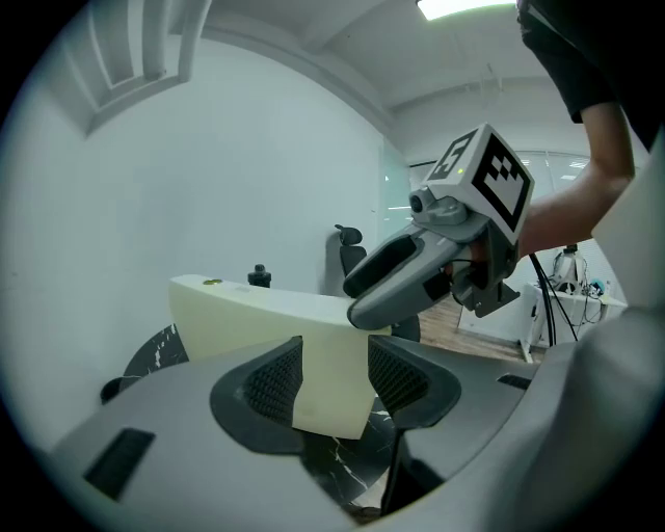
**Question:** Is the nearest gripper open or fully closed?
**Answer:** Partly open

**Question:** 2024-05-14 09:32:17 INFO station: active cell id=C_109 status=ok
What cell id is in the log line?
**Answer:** C_109

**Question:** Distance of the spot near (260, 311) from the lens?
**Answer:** 127 mm

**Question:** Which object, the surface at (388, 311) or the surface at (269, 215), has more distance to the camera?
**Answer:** the surface at (269, 215)

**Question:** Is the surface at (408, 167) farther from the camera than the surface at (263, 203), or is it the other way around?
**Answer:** the surface at (408, 167)

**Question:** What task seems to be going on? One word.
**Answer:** Holding

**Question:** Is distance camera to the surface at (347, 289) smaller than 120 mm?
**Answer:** no

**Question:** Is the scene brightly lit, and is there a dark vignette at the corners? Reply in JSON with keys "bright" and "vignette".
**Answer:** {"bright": true, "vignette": true}

